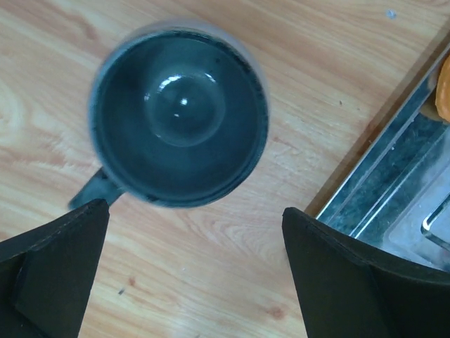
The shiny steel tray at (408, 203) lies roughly 191 millimeters from the fingertips.
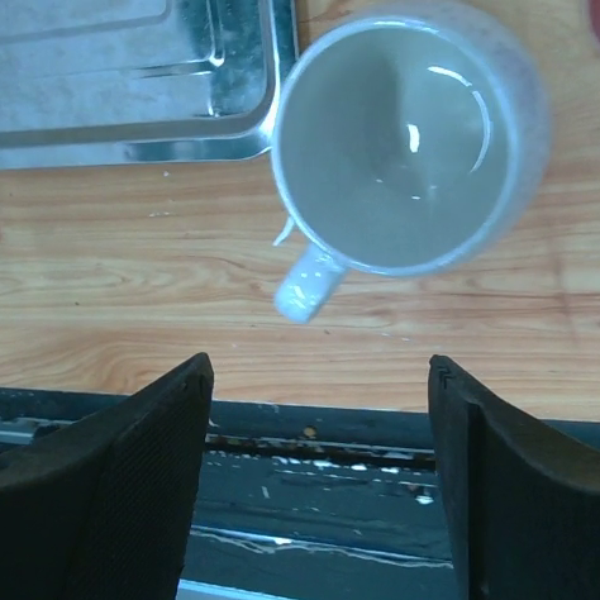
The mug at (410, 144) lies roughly 135 millimeters from the fingertips.
